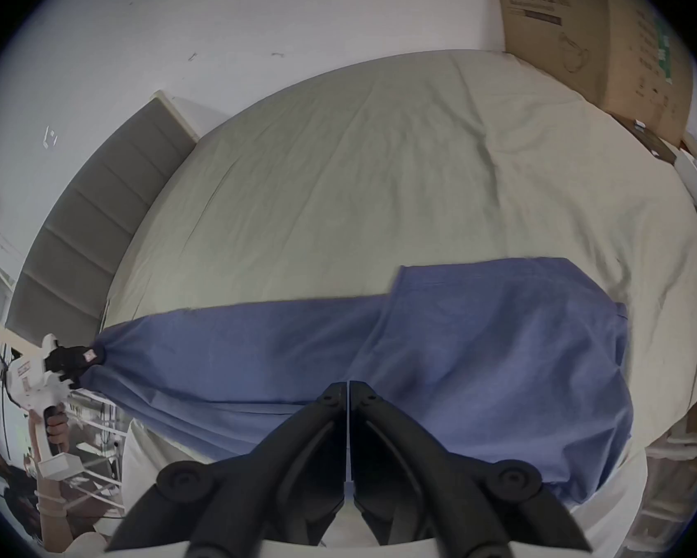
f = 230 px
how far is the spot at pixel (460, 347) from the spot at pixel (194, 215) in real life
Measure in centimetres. 51.3
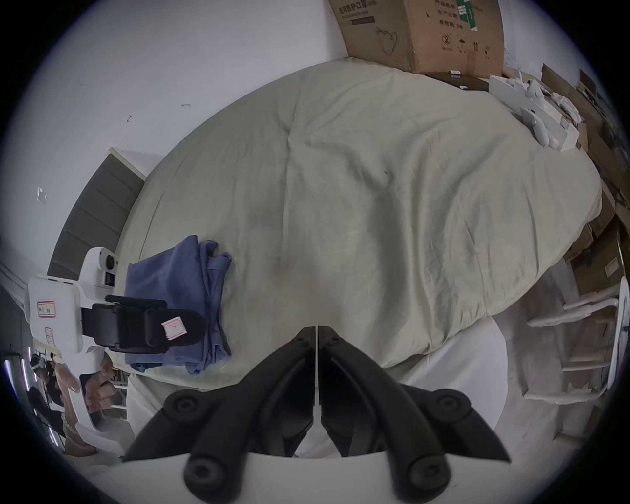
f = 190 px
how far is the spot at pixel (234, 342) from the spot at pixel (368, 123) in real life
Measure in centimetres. 39.0
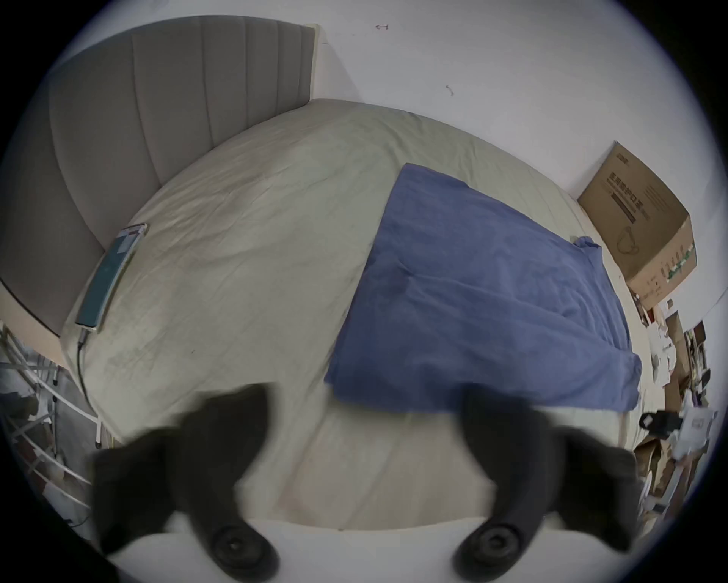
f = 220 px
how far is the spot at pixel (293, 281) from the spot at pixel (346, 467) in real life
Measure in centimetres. 15.9
